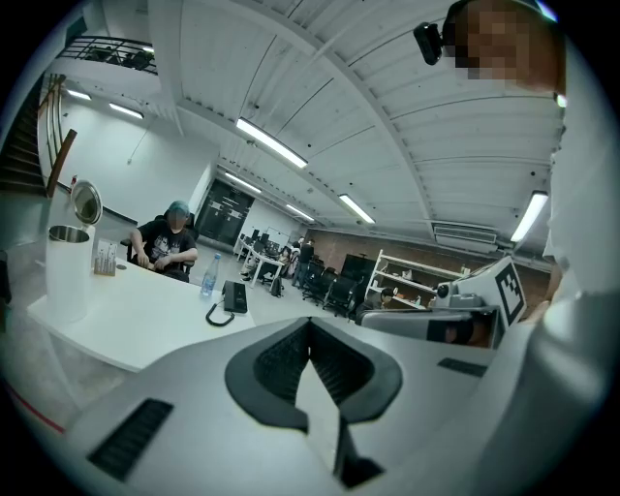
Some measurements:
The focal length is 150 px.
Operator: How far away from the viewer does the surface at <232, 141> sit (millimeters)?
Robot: Roughly 2668 millimeters.
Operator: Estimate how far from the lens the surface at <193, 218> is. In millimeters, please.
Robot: Roughly 1360 millimeters.
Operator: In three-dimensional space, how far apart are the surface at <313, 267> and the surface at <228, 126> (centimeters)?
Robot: Roughly 422.1 centimeters.
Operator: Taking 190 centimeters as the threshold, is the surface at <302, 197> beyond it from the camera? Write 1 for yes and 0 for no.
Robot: 1
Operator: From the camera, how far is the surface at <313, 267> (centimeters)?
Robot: Roughly 466.8 centimeters.
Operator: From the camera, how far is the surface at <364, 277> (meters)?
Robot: Roughly 3.892 meters.
